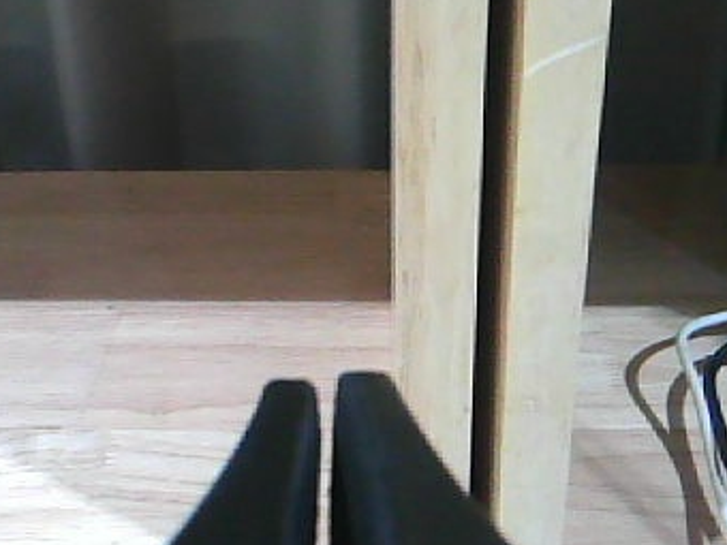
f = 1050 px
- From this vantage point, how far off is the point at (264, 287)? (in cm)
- Approx. 44.1 cm.
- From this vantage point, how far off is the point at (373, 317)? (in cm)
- Approx. 42.1 cm.
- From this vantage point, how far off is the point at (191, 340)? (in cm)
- Approx. 40.9 cm.
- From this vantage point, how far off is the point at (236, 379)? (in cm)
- Approx. 38.6 cm.
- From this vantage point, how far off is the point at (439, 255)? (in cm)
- Approx. 22.5 cm.
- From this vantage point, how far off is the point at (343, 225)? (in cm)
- Approx. 49.0 cm.
